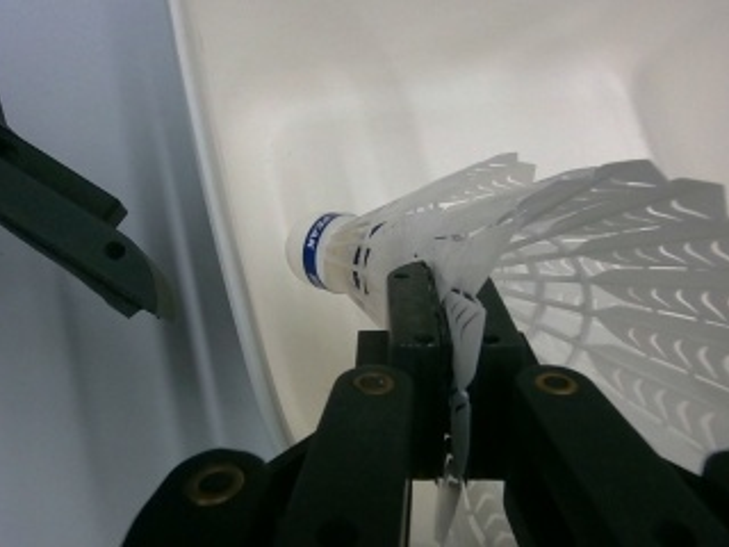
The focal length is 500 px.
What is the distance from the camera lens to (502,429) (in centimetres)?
7.6

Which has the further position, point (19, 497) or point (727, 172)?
point (727, 172)

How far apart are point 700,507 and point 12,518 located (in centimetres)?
22.2

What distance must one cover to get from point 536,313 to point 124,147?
0.612ft

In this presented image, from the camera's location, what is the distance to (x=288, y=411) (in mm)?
208

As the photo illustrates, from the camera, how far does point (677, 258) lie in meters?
0.129

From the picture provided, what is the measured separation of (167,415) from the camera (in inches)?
7.99

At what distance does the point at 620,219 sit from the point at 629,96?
189mm

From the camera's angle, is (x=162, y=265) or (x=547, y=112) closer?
(x=162, y=265)

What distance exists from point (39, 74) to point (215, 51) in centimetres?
9.3

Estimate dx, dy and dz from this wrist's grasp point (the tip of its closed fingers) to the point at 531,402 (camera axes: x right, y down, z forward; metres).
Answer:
(0.008, 0.011, -0.046)

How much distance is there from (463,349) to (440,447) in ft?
0.053

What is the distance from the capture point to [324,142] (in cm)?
23.8

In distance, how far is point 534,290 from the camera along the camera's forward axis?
16.1 centimetres

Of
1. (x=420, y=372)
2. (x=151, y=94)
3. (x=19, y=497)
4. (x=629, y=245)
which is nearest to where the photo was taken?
(x=420, y=372)

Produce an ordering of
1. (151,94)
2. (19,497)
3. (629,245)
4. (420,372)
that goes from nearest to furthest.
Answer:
(420,372)
(629,245)
(19,497)
(151,94)

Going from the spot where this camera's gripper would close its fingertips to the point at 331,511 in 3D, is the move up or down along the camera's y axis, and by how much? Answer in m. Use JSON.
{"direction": "down", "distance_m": 0.017}

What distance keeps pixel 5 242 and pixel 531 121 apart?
25.4 centimetres

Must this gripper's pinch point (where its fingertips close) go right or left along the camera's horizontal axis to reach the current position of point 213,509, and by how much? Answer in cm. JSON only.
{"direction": "left", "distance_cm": 3.1}

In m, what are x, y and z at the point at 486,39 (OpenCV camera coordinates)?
(0.061, -0.116, 0.241)

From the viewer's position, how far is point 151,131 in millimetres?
226

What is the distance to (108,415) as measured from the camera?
0.199 m

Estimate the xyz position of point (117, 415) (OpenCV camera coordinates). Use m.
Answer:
(-0.097, 0.056, 0.199)

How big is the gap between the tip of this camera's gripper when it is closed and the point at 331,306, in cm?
11.6

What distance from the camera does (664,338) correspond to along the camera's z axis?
0.439 ft

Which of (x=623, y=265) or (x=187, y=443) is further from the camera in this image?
(x=187, y=443)

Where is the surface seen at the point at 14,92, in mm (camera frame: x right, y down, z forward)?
(-149, -77, 218)
